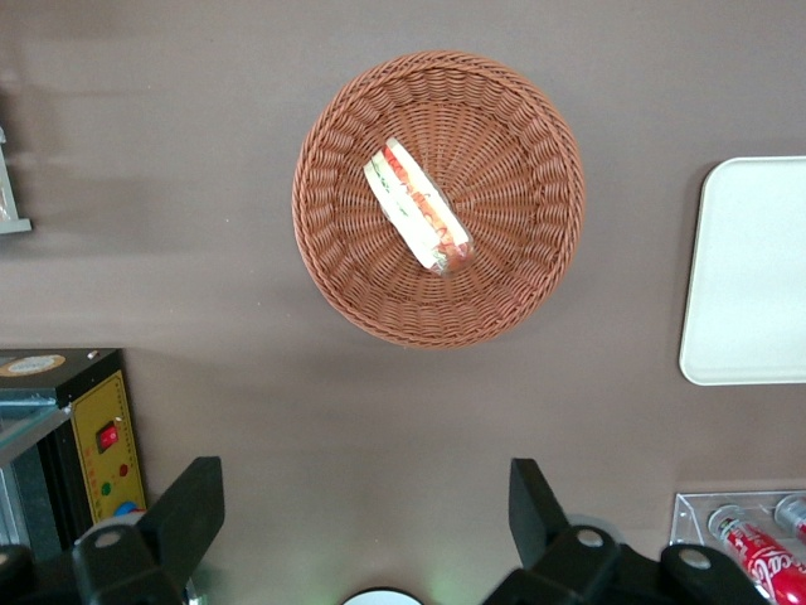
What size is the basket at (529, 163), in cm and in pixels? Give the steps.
True size ~ 29.0 cm
Edge pixels: (438, 52), (438, 347)
Apparent size = 347 - 52 = 295 px
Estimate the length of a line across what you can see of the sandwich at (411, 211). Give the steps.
True size ~ 5.2 cm
Edge pixels: (393, 224), (439, 191)
Apparent size = sqrt((439 - 393)**2 + (224 - 191)**2) = 57 px
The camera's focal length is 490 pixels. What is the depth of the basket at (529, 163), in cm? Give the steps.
Depth = focal length * true size / apparent size = 490 * 29.0 / 295 = 48.2 cm
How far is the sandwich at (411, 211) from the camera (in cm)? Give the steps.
Depth = focal length * true size / apparent size = 490 * 5.2 / 57 = 44.7 cm
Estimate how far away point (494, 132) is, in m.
0.51
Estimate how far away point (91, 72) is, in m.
0.51
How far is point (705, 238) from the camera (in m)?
0.56
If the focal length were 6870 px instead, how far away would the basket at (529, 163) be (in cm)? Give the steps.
Depth = focal length * true size / apparent size = 6870 * 29.0 / 295 = 675.4 cm
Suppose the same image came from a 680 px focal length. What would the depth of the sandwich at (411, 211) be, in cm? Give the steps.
Depth = focal length * true size / apparent size = 680 * 5.2 / 57 = 62.0 cm
